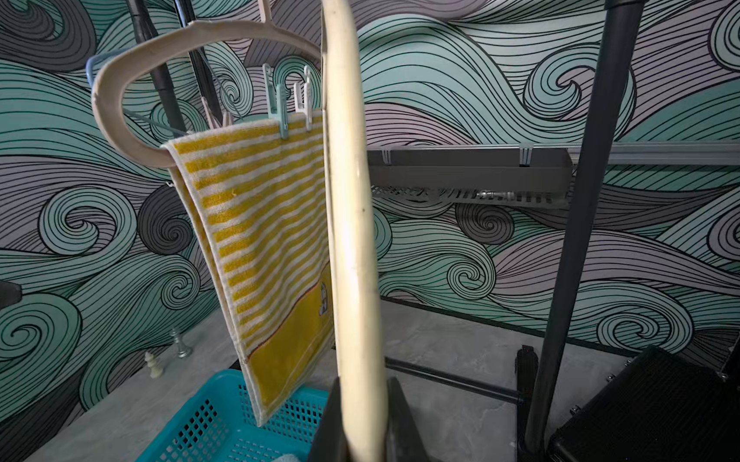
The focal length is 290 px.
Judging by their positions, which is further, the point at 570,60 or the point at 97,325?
the point at 97,325

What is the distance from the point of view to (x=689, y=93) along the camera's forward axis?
0.451m

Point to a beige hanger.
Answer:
(108, 111)

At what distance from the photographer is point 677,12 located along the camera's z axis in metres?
0.424

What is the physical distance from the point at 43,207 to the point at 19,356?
269 mm

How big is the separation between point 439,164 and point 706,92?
15.57 inches

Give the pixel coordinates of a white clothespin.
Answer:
(306, 100)

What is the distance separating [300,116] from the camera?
0.384 metres

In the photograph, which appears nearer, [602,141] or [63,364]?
[602,141]

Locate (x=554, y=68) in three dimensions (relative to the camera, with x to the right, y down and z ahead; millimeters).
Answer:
(314, -259, 505)

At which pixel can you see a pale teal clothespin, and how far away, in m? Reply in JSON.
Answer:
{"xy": [278, 106], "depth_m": 0.338}

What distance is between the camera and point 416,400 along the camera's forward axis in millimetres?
558

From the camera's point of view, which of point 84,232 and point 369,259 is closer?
point 369,259

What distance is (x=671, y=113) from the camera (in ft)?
1.535

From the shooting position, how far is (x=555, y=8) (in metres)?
0.474

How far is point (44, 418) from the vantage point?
57.9 cm

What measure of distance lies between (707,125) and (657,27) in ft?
0.526

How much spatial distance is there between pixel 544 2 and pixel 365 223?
1.965 ft

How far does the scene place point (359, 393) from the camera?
0.071m

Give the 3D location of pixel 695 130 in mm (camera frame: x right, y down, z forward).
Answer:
(503, -145, 465)
